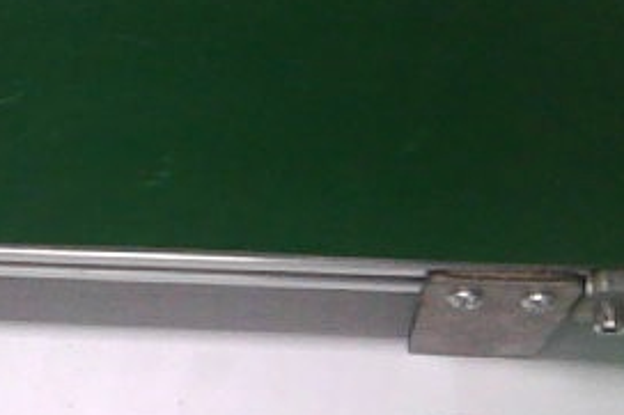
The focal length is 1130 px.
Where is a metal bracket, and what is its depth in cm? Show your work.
Location: (473, 312)
Opposite edges: (416, 314), (570, 314)
Size in the image = 570 - 416 = 154 px
Real size: about 3.6 cm
Distance = focal length * real size / size in the image = 1130 * 3.6 / 154 = 26.4 cm
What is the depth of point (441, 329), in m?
0.290
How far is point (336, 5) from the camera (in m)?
0.277
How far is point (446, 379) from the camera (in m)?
0.315
